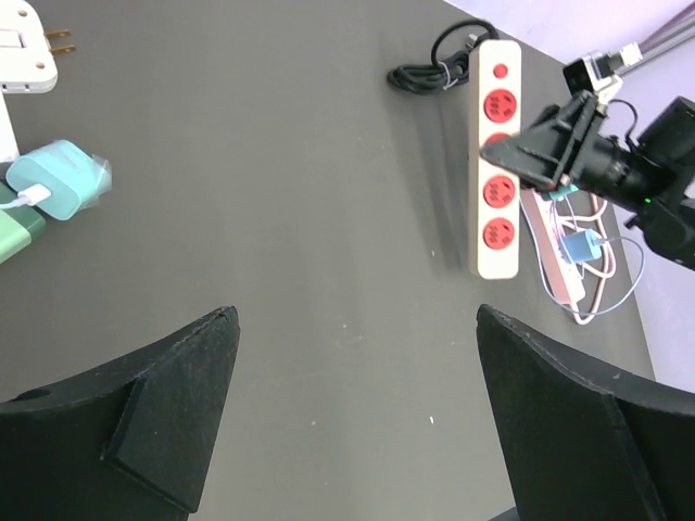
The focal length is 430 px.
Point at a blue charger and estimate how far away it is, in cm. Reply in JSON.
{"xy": [576, 248], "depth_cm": 59.8}
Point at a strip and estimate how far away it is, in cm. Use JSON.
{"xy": [484, 191], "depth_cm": 45.0}
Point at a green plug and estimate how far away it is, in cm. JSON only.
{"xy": [13, 232], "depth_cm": 25.8}
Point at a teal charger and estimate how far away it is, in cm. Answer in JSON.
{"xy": [60, 179], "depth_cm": 26.4}
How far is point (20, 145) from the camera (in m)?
0.29
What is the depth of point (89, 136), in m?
0.32
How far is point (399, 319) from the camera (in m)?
0.45
